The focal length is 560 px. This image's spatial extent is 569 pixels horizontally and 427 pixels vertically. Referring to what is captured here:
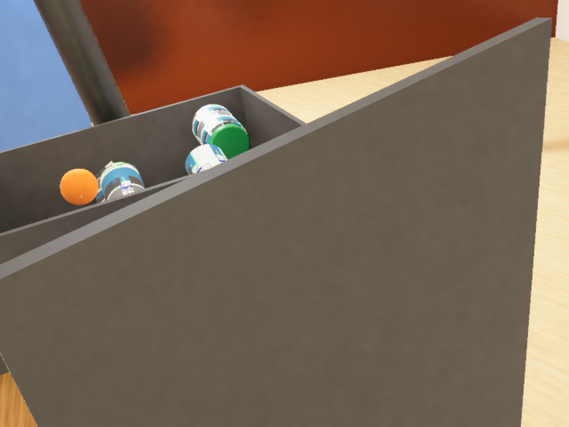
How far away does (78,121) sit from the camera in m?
2.751

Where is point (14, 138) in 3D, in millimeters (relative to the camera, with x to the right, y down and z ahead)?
(-1259, -351, 2575)

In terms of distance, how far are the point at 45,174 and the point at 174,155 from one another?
0.269 metres

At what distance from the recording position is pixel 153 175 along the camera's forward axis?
1.225 m

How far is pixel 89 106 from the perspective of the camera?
118.6 centimetres

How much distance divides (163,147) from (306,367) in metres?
0.735

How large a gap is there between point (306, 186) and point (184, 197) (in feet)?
0.431

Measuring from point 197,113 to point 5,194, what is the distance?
0.422 metres

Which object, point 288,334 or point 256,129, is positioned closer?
point 288,334

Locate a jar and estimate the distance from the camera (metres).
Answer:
(220, 130), 1.079 metres

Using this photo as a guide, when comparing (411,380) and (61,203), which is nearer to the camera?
(411,380)

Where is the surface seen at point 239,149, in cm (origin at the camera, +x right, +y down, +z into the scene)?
(-8.9, -12.6, 111.5)

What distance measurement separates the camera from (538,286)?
77.30 inches

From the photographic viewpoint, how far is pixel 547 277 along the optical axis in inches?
78.65

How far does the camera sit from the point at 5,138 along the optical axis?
255.0cm

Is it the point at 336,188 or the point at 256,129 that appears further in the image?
the point at 256,129

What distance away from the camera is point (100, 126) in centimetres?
113.9

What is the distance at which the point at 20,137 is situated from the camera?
259.3 centimetres
